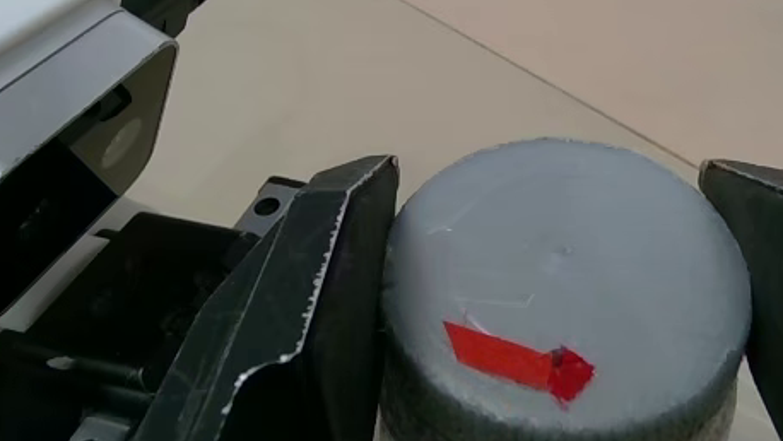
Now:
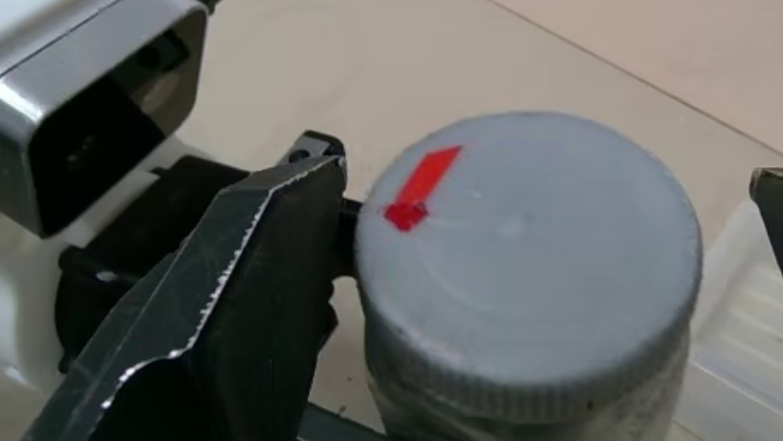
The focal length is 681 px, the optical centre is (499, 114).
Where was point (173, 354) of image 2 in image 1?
on the gripper
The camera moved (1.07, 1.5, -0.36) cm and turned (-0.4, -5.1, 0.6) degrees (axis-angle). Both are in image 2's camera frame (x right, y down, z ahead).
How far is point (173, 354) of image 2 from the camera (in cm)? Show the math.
Same point in image 1: it moves with the camera, so can't triangulate
Depth by eye ≈ 5.8 cm
